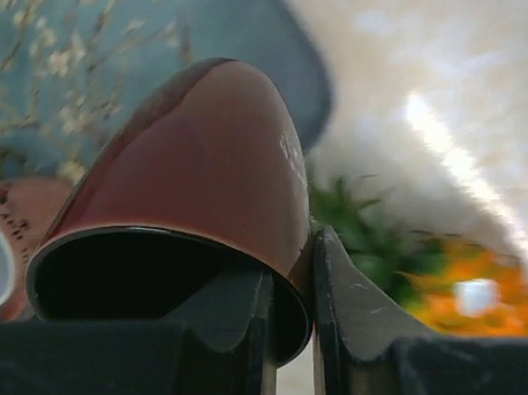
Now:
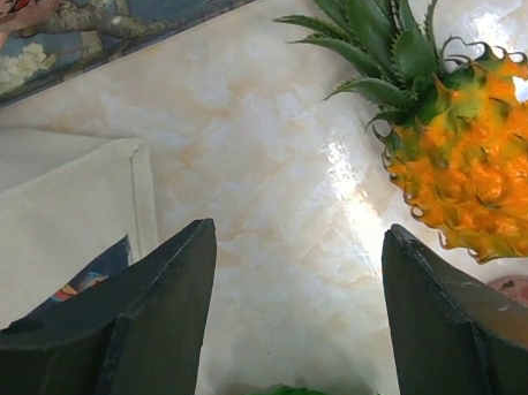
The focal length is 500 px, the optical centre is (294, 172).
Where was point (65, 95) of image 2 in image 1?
hidden
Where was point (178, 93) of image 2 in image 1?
hidden
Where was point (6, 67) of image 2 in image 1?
hidden
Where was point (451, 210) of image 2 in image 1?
out of view
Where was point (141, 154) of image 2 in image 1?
hidden
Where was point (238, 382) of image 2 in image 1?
out of view
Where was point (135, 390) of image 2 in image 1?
on the gripper
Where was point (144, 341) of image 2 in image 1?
on the gripper
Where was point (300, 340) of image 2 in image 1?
out of view
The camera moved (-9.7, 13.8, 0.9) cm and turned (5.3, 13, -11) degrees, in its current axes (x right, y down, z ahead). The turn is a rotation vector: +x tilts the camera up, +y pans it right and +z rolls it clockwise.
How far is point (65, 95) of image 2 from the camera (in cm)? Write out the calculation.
In image 1: hidden, so can't triangulate
Depth by eye ≈ 31.9 cm
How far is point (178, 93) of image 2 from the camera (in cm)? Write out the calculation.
In image 1: hidden, so can't triangulate
Depth by eye ≈ 32.0 cm
